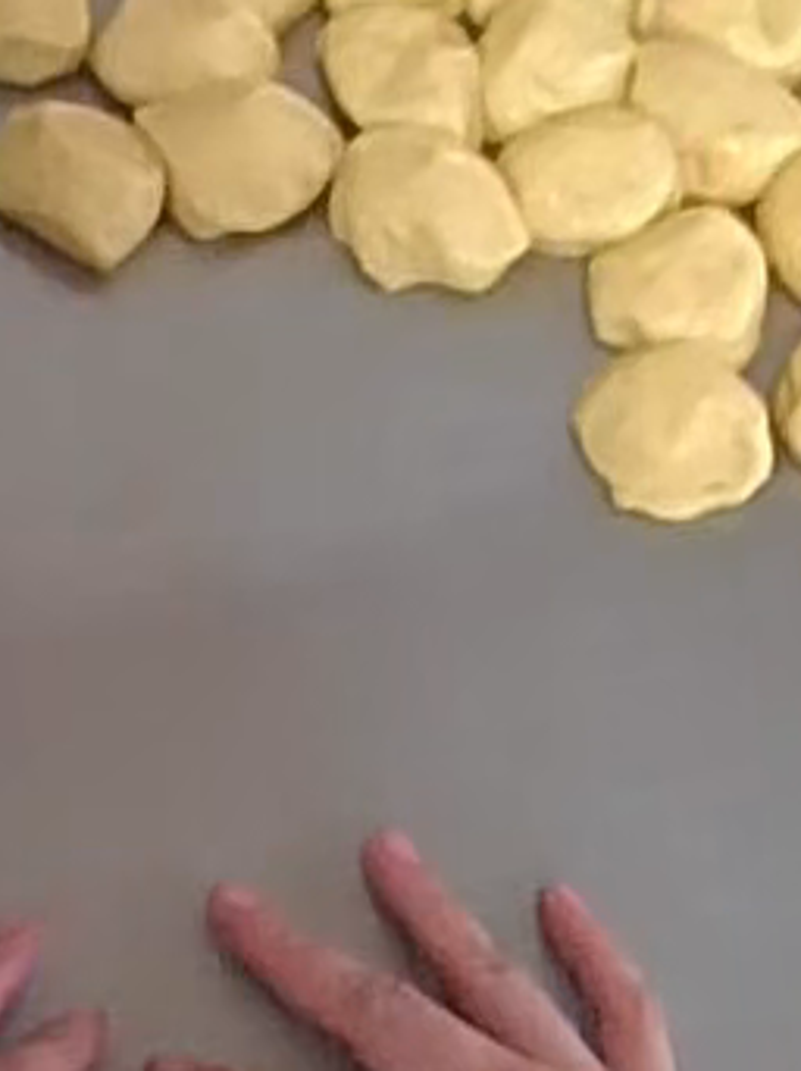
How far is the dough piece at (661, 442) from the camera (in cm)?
57.2
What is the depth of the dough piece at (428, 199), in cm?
60.6
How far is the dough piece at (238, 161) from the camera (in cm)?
61.0
